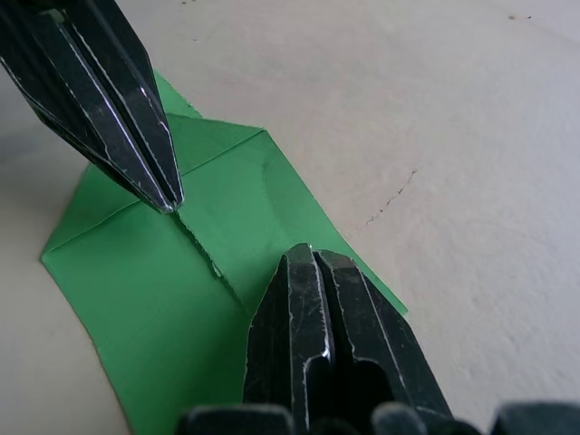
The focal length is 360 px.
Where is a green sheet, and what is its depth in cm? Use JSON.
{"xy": [164, 290], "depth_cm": 9.9}
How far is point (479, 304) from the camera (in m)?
0.10
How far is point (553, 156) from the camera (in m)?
0.12
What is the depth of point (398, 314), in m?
0.07
